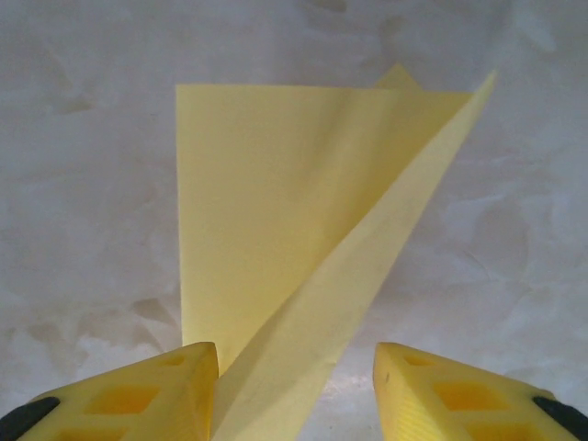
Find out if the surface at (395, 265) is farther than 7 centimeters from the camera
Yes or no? Yes
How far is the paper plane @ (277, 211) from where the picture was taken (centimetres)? About 11.9 centimeters
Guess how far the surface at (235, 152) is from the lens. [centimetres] About 11.7 centimeters
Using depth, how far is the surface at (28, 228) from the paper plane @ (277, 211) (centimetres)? About 8.2 centimeters
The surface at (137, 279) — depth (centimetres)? About 12.1 centimeters
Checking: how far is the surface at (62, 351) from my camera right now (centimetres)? About 12.3 centimeters
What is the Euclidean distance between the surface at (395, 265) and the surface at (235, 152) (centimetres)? About 6.5 centimeters
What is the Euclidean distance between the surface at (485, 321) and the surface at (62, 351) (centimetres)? About 14.8 centimeters
